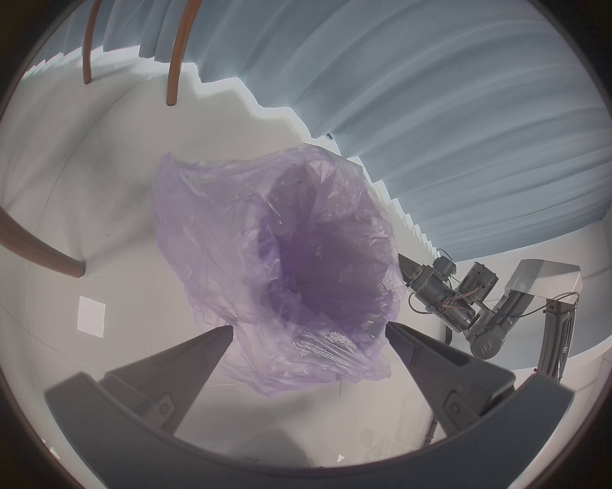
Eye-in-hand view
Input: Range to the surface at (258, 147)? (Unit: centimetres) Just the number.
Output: 41.0
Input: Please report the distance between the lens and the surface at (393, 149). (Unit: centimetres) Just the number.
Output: 57.6
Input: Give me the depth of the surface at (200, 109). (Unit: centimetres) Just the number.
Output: 30.6
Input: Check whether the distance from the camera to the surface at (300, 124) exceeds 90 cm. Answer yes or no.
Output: no
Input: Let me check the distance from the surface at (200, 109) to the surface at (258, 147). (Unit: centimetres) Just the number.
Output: 19.8
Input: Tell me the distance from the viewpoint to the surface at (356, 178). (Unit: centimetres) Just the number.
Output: 19.4
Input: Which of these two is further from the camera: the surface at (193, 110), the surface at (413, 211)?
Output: surface at (413, 211)
